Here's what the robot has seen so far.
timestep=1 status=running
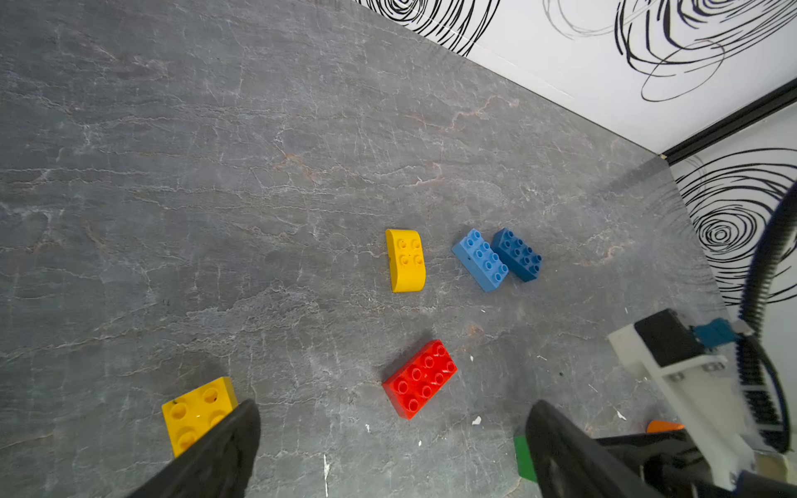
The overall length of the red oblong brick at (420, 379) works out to 6.6cm.
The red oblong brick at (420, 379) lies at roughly 24.3cm from the camera.
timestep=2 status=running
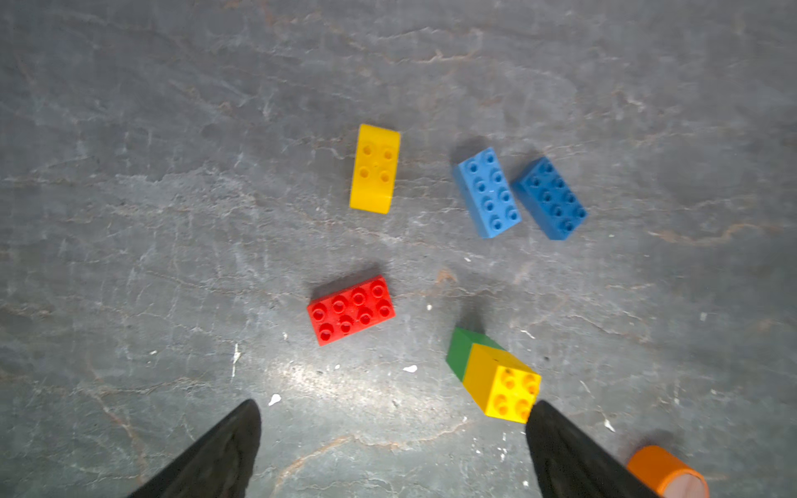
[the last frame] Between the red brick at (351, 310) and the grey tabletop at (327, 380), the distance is 6.7cm.
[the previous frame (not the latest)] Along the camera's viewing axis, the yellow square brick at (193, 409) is 16.2cm out.
